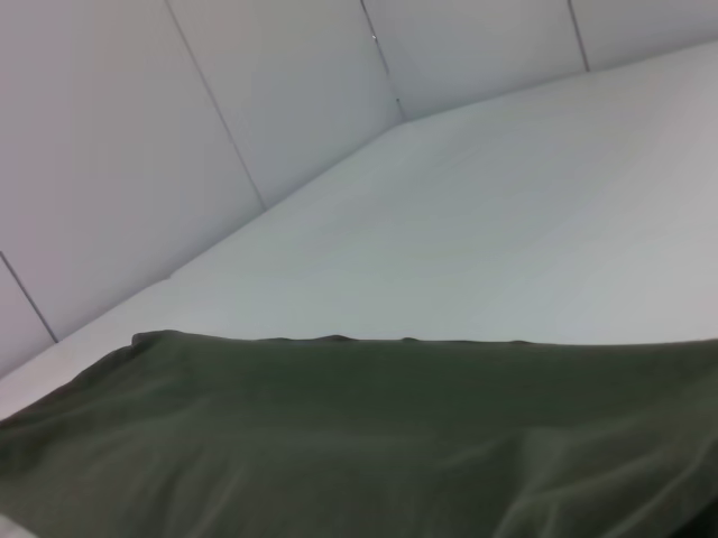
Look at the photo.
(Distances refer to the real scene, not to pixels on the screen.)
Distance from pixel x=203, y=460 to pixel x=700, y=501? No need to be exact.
approximately 294 millimetres

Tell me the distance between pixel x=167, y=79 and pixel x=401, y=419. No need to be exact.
approximately 770 millimetres

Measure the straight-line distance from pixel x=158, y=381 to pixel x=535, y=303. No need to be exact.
approximately 316 millimetres

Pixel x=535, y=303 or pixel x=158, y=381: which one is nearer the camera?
pixel x=535, y=303

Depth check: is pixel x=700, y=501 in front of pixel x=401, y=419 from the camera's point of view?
yes

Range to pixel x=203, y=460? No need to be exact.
approximately 436 millimetres

